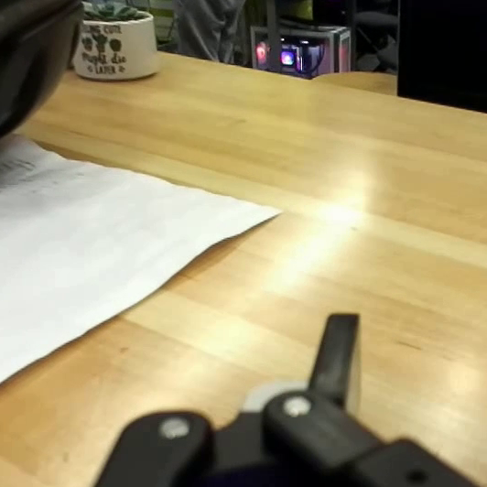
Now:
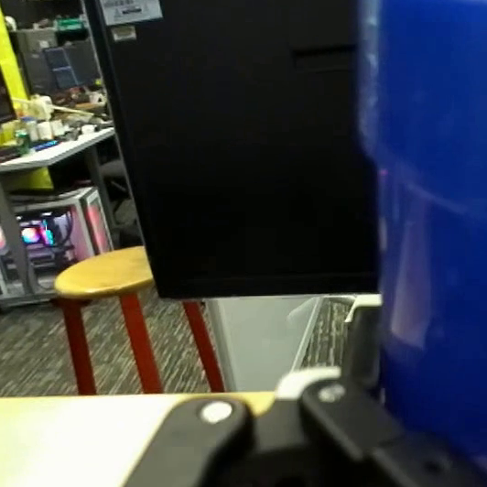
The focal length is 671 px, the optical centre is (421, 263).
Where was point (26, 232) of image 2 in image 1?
[284, 55]
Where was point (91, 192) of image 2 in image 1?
[345, 31]
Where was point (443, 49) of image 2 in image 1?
moved
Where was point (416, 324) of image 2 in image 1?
moved
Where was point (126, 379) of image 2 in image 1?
hidden
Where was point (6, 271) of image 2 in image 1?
hidden
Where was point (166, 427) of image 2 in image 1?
on the gripper
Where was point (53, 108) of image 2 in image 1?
out of view
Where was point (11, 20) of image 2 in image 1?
out of view
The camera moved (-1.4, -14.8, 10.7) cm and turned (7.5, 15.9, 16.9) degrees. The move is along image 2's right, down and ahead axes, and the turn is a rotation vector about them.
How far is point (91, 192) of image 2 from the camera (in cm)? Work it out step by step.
In image 1: (345, 31)
Lens distortion: small
Corrected for the turn = (345, 31) rotated by (-7.5, -15.9, -16.9) degrees = (97, 171)
Parallax in y = 171 − 192 = -21 px
Pixels from centre = 171 − 263 = -92 px
Depth = (focal length × move down − pixels from centre × move ahead) ÷ parallax = (671 × (-14.8) − (-92) × 10.7) ÷ (-21) = (-9930.8 − (-984.4)) ÷ (-21) = -8946.4 ÷ (-21) = 426.0 cm
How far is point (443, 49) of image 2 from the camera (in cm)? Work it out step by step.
In image 1: it moved, so can't triangulate
Estimated depth ≈ 8.5 cm
